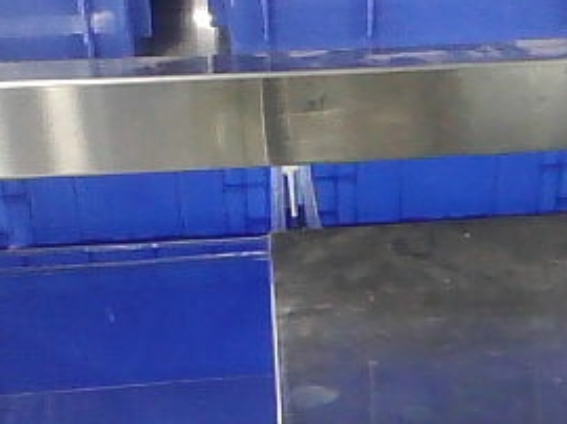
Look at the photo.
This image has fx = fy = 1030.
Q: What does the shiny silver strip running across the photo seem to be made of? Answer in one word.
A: Metal
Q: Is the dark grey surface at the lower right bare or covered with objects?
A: The dark grey surface is bare, with only some marks on it.
Q: How far into the scene is the spot at (526, 330), counting from the camera? Use inches. Round it. Spell it out.
A: Twenty-one inches.
Q: For this image, determine the depth of the shelf at (318, 108). Use inches. Round it. Spell it out.
A: Twenty-four inches.
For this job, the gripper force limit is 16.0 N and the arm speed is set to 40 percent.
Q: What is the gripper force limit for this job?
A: The gripper force limit is 16.0 N.
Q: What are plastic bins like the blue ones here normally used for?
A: They are normally used for storing and carrying items.
